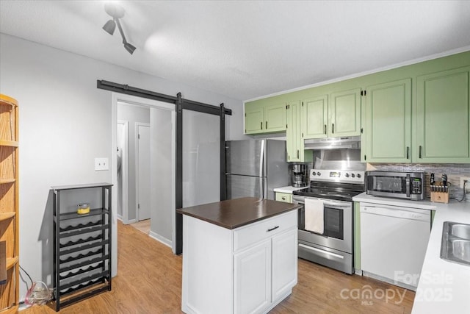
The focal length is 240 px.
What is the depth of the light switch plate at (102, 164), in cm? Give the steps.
Edge pixels: (94, 164), (108, 164)
Real size ~ 15.6 cm
Apparent size = 108 - 94 = 14 px
Distance = focal length * real size / apparent size = 240 * 15.6 / 14 = 267.4 cm
